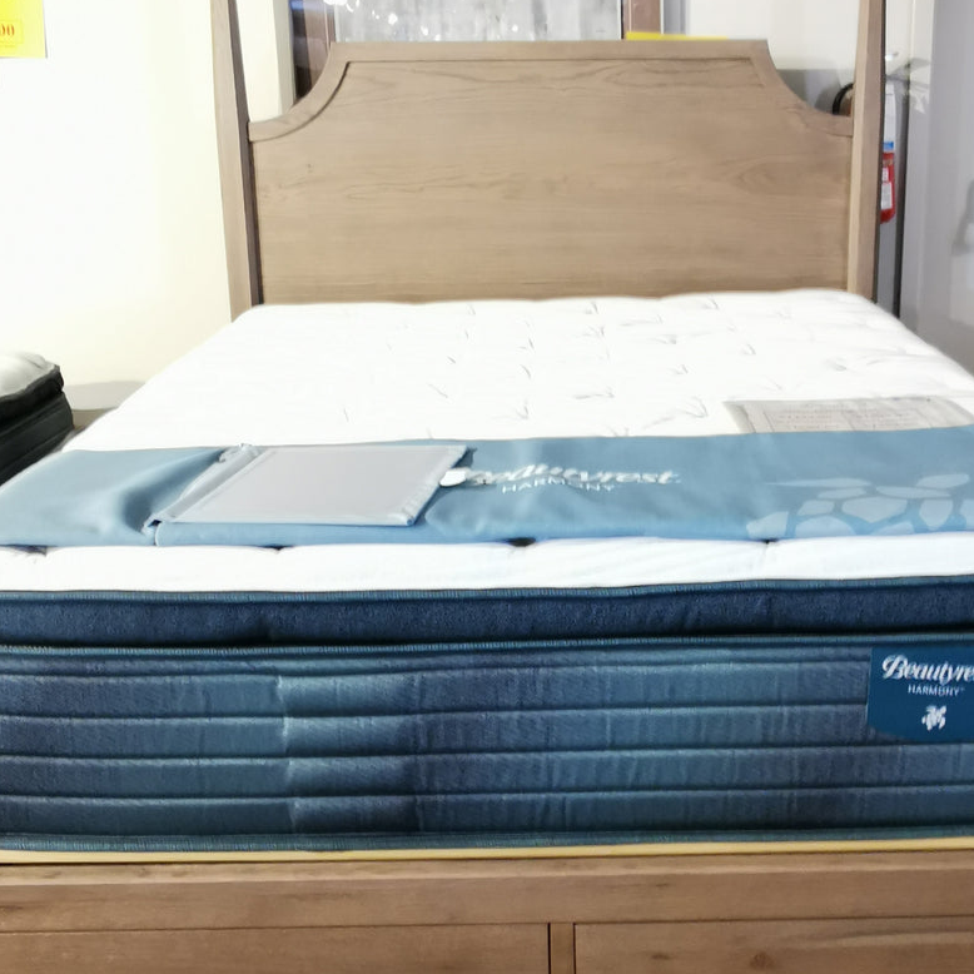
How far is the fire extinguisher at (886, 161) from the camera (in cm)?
277.7
